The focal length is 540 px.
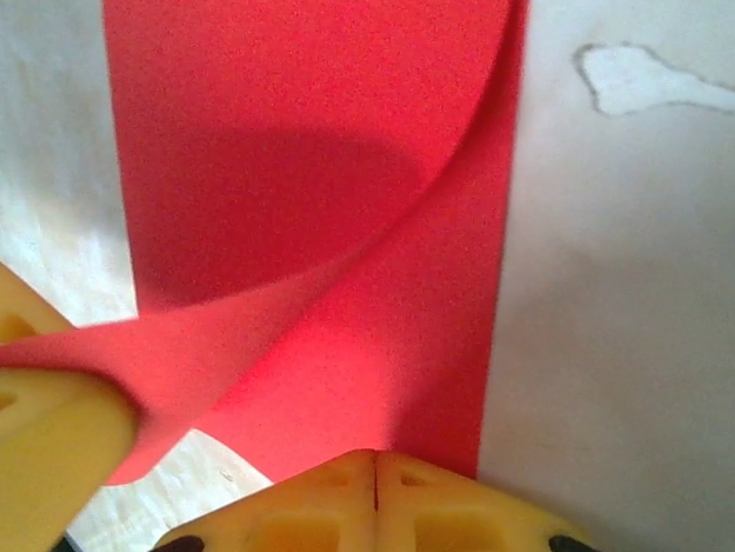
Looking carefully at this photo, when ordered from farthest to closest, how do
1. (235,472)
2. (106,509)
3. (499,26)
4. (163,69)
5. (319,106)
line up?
1. (106,509)
2. (235,472)
3. (163,69)
4. (319,106)
5. (499,26)

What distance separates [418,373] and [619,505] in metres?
0.032

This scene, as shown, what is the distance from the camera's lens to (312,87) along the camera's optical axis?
3.40 inches

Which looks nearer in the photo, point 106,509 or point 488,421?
point 488,421

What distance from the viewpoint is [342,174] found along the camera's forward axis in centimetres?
8.7

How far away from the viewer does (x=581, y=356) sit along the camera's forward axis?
6.6cm

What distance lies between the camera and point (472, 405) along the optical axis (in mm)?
79

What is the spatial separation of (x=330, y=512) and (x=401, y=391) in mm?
23

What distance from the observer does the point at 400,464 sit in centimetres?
8.4

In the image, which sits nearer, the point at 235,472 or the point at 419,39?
the point at 419,39

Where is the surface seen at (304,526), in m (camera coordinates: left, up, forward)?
(0.008, -0.033, 0.072)

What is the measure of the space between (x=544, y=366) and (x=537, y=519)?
0.019 meters

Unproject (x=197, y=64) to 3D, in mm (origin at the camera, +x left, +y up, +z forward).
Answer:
(33, 42, 106)

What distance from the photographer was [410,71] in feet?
0.238

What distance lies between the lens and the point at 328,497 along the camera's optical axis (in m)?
0.074

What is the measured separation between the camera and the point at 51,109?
6.58 inches

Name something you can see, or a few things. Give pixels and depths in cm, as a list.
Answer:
- small pale chip (652, 76): 5.3 cm
